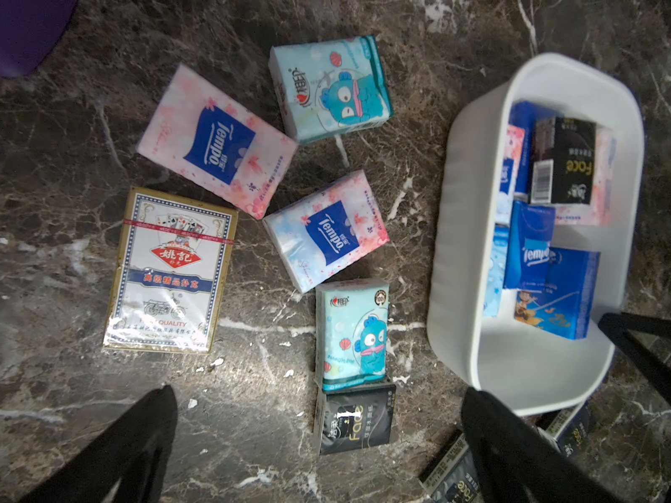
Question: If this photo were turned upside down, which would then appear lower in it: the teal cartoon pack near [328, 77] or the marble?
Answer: the teal cartoon pack

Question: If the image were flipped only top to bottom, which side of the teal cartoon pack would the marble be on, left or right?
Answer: left

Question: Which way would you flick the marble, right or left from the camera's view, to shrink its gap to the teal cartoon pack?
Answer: right

